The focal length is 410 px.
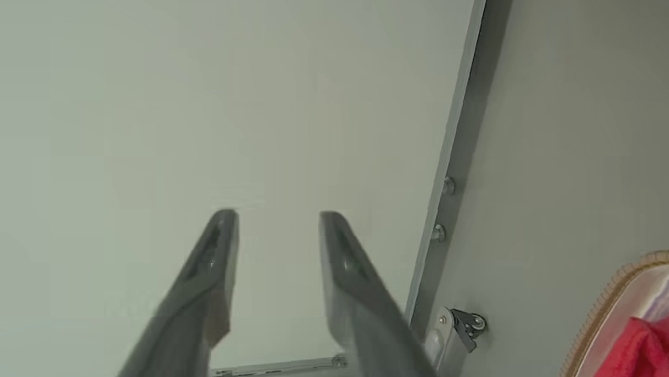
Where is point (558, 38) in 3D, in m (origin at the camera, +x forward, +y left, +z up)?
(0.618, -0.305, 0.208)

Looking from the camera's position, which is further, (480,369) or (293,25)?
(480,369)

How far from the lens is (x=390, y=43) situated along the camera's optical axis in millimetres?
652

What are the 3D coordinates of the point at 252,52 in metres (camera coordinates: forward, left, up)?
(0.598, 0.121, 0.202)

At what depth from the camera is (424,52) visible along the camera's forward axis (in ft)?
2.214

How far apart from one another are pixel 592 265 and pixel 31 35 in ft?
2.642

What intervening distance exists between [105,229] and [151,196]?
10.1 cm

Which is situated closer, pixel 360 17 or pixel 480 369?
pixel 360 17

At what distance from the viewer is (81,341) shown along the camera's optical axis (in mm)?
738

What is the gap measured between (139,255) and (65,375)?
35.1 cm

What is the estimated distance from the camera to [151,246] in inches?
27.10

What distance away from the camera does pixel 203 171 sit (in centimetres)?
65.7

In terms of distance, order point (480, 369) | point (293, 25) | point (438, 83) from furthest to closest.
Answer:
point (480, 369)
point (438, 83)
point (293, 25)

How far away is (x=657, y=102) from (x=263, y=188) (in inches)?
20.61

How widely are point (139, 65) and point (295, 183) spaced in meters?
0.316

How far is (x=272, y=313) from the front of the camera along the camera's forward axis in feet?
2.761

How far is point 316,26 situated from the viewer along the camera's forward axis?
1.995ft

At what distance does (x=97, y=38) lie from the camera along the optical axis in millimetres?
522

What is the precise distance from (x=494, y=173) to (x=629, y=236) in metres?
0.251

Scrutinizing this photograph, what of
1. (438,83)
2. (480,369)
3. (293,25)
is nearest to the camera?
(293,25)

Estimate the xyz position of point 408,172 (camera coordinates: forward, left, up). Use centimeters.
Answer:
(77.1, -12.9, 2.8)

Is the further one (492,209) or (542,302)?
(492,209)

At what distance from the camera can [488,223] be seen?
30.95 inches
